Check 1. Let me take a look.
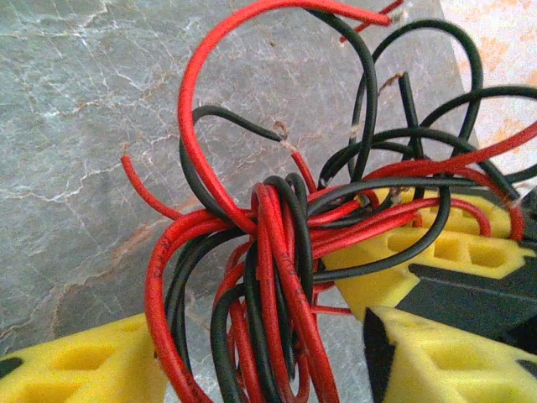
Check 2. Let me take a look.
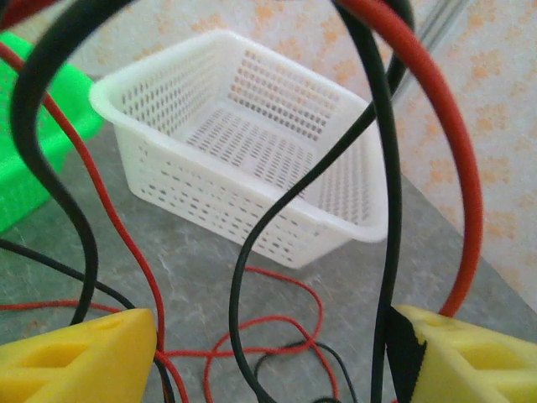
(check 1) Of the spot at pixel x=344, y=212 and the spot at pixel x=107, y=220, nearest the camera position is the spot at pixel x=344, y=212.
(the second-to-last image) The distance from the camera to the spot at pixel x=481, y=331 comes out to 10.1 centimeters.
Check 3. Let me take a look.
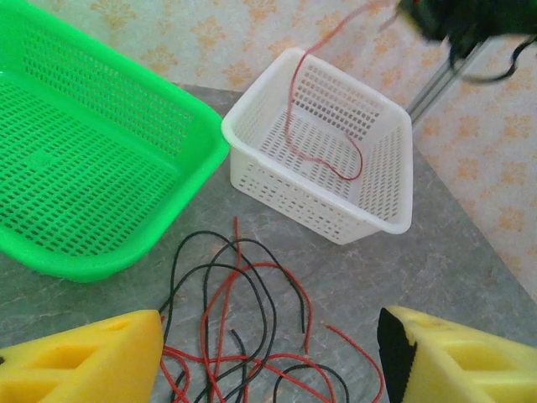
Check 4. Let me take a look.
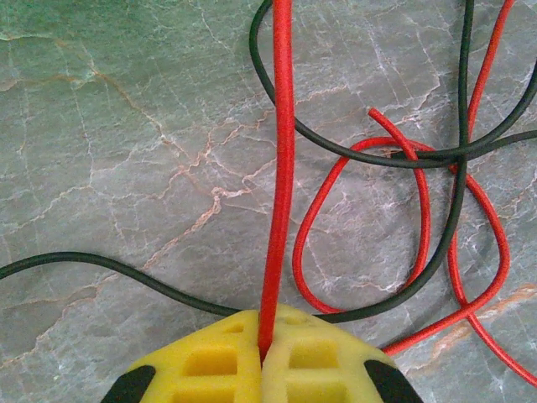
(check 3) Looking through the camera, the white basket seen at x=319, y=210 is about 42.2 centimeters away.
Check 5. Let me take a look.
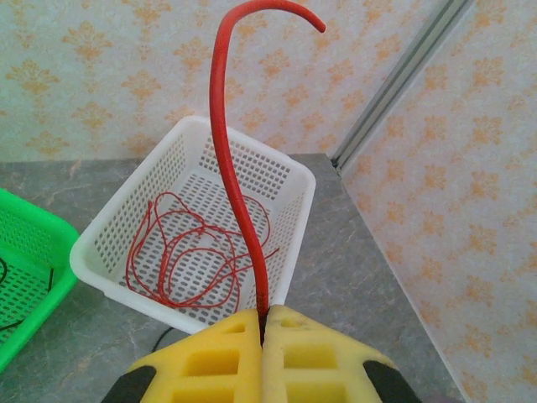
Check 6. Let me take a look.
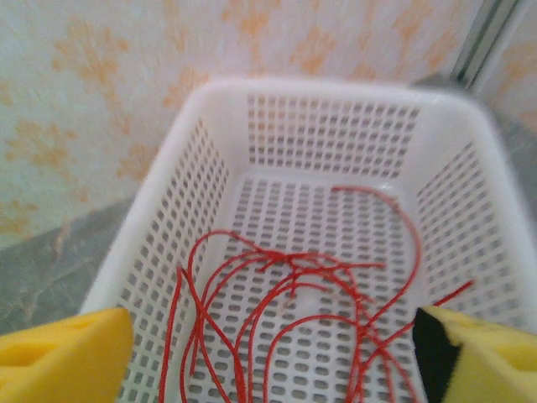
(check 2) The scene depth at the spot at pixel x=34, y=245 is 25.2 centimeters.
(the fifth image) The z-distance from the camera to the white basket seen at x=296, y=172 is 60.8 centimeters.
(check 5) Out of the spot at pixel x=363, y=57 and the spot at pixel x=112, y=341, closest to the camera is the spot at pixel x=112, y=341.
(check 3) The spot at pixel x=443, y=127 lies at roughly 79.7 centimeters from the camera.
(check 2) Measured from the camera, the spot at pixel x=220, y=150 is 43.6 centimeters away.
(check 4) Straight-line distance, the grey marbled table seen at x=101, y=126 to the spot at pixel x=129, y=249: 4.7 centimeters.
